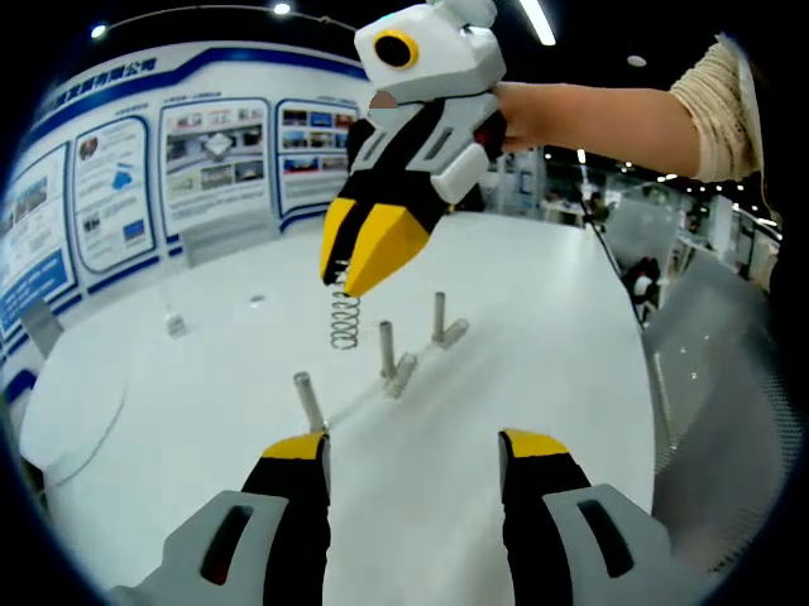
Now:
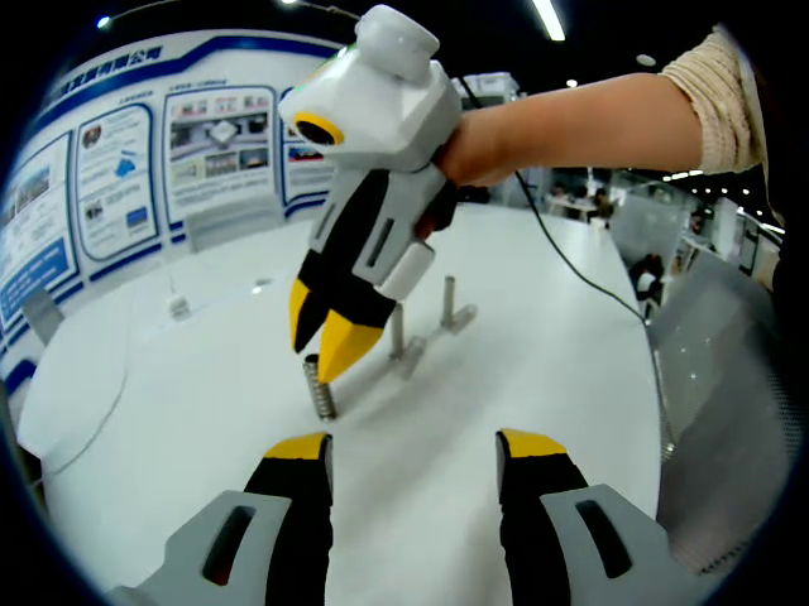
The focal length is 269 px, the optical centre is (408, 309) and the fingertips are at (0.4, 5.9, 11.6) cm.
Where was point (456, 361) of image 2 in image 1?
[447, 377]
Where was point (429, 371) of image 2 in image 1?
[419, 387]
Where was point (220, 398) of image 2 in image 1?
[216, 413]
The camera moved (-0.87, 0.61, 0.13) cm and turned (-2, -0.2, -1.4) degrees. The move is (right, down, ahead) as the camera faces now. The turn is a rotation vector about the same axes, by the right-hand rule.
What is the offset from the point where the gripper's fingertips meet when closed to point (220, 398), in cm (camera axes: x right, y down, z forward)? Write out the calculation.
In image 1: (216, 413)
Lens distortion: too large to triangulate
Estimated depth ≈ 19.6 cm
Right of the camera ≈ -17.6 cm
Down from the camera ≈ 8.3 cm
Offset = (right, down, depth) - fingertips = (-17.6, 8.3, 19.6) - (0.4, 5.9, 11.6) = (-18.0, 2.4, 8.0) cm
Is that point where the fingertips would close? no
